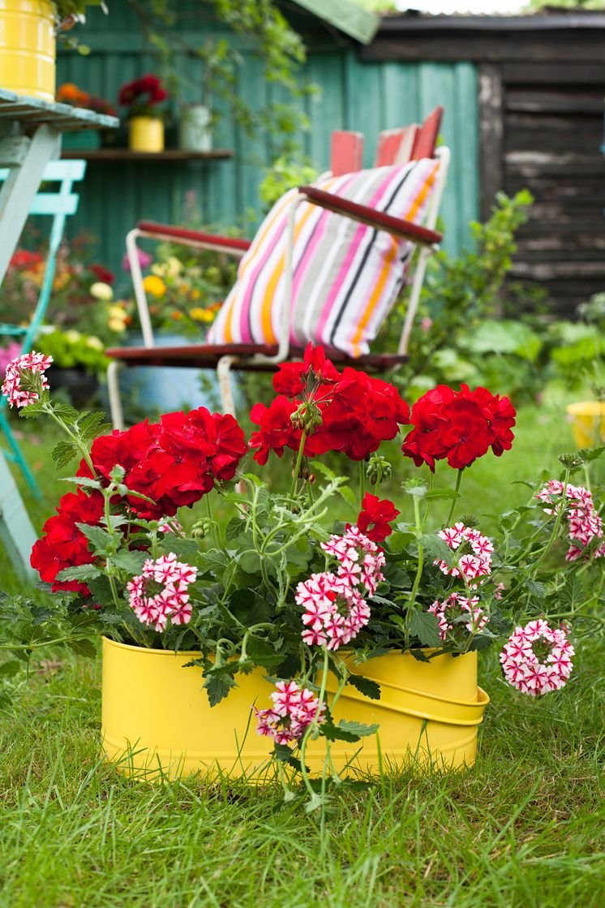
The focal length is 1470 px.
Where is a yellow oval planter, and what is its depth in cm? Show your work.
Position in the image: (232, 742)
Endpoints: (101, 717), (480, 717)
Size in pixels = 480 − 101 = 379 px
Real size ≈ 42.6 cm
Distance = focal length × real size / size in pixels = 1470 × 42.6 / 379 = 165.2 cm
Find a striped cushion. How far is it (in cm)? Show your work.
Position in the image: (328, 265)
Endpoints: (216, 343), (437, 165)
Size in pixels = √((437 − 216)² + (343 − 165)²) = 284 px
Real size ≈ 49.6 cm
Distance = focal length × real size / size in pixels = 1470 × 49.6 / 284 = 256.7 cm
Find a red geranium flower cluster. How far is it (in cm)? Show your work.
Position in the image: (170, 458)
Endpoints: (78, 474), (245, 443)
Size in pixels = √((245 − 78)² + (474 − 443)²) = 170 px
Real size ≈ 19.2 cm
Distance = focal length × real size / size in pixels = 1470 × 19.2 / 170 = 166.0 cm
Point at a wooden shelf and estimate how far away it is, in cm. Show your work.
Position in the image: (144, 155)
Endpoints: (61, 153), (231, 155)
Size in pixels = √((231 − 61)² + (155 − 153)²) = 170 px
Real size ≈ 53.5 cm
Distance = focal length × real size / size in pixels = 1470 × 53.5 / 170 = 462.6 cm
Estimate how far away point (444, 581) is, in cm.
170.1
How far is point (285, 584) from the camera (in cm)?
162.7
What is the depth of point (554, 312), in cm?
498.0
